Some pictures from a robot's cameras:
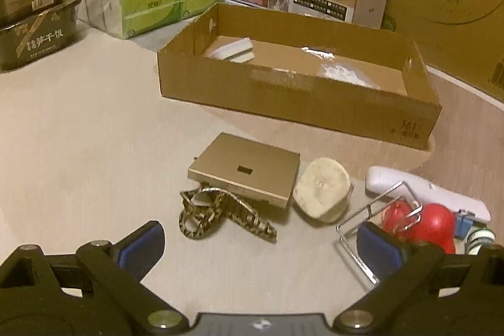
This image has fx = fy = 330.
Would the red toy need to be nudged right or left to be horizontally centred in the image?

left

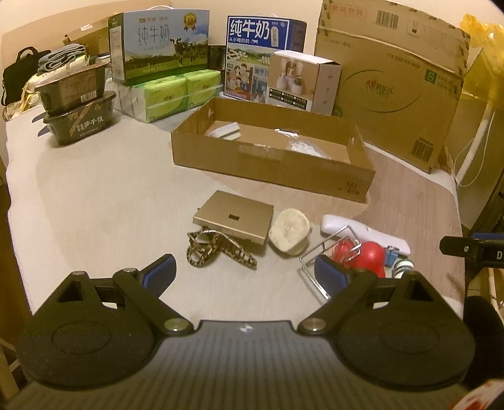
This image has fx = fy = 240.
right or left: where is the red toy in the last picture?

right

